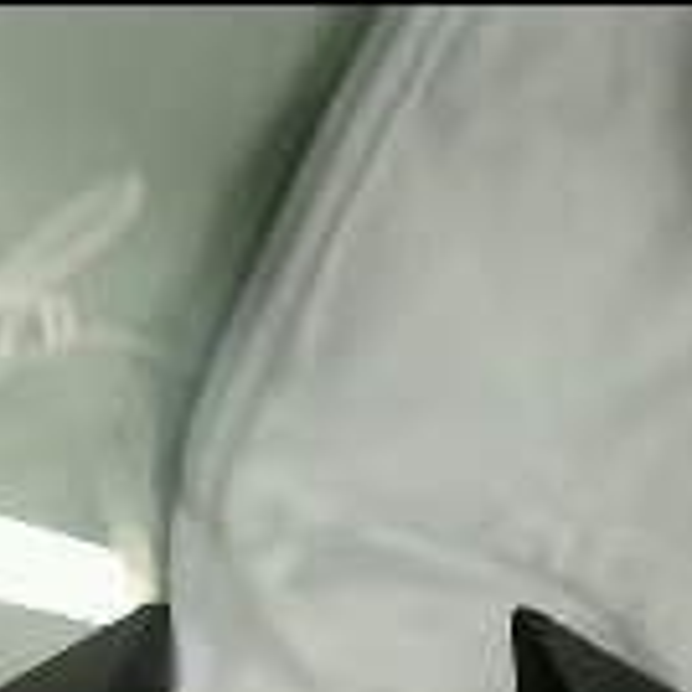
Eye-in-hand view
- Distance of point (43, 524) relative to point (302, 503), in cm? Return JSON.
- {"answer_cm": 5.8}
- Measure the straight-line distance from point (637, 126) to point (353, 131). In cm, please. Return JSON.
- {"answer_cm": 6.8}
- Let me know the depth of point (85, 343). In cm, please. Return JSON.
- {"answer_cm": 21.5}
